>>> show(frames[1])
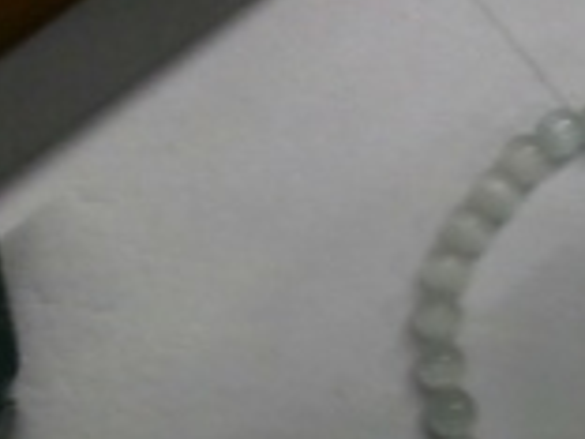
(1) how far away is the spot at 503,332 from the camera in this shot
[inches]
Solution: 3.8 in
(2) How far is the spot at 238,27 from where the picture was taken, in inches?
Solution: 4.1 in
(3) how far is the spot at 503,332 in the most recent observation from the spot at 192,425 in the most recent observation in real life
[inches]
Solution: 1.5 in
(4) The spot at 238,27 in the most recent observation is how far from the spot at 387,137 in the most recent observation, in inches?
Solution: 0.9 in
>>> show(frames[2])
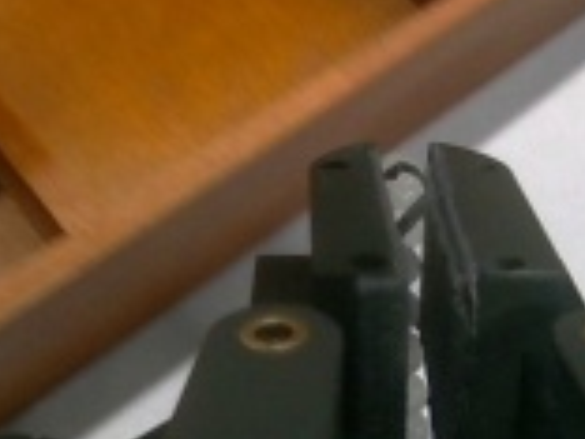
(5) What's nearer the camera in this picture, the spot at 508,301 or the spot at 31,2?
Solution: the spot at 508,301
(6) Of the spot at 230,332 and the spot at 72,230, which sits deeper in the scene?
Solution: the spot at 72,230
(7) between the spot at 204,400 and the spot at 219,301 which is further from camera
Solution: the spot at 219,301
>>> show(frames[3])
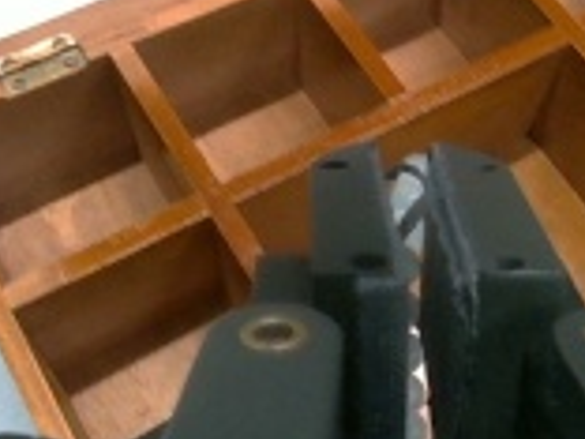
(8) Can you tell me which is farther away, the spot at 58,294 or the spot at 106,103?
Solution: the spot at 106,103
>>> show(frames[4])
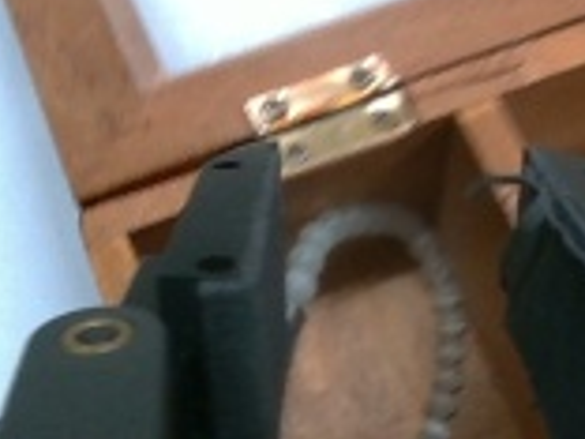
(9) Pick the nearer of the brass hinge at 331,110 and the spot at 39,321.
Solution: the brass hinge at 331,110
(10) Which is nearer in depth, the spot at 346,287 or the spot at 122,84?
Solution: the spot at 122,84
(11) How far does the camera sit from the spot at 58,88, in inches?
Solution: 5.7 in
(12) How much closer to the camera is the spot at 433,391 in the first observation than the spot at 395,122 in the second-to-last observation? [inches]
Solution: 5.7 in
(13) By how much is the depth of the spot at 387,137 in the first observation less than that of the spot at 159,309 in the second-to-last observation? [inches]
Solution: 5.6 in
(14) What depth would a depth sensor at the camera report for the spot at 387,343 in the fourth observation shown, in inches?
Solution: 6.5 in
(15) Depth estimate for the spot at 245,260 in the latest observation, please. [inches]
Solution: 3.2 in
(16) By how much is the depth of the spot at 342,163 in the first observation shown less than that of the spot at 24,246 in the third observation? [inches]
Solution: 6.6 in
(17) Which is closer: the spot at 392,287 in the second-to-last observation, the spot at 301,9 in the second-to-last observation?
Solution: the spot at 392,287 in the second-to-last observation
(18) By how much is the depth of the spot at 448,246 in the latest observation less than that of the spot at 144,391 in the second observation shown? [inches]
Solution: 1.2 in
